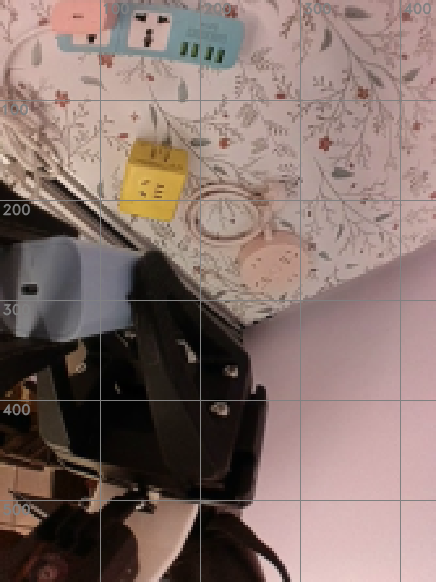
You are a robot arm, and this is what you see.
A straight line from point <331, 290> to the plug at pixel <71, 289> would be 55.6 cm long.
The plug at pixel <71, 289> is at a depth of 7.0 cm.
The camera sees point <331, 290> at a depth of 56.9 cm.
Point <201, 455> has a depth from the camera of 9.5 cm.
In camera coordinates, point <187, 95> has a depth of 26.6 cm.
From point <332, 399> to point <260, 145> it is 41.2 cm.
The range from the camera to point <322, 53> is 23.4 cm.
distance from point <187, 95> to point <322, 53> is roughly 14.2 cm
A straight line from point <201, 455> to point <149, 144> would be 29.6 cm long.
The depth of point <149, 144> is 29.4 cm.
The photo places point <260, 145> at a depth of 31.5 cm.
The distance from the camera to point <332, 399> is 48.2 cm.
